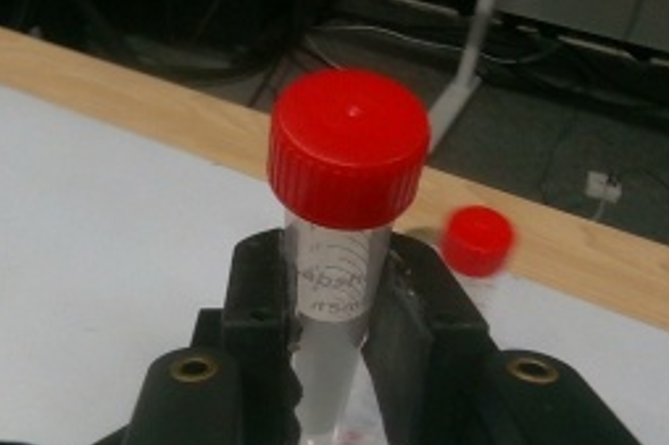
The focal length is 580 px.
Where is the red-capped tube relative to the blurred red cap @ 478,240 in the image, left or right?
left

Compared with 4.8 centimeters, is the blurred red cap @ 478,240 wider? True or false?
false

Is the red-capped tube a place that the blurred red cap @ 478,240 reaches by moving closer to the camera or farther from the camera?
closer

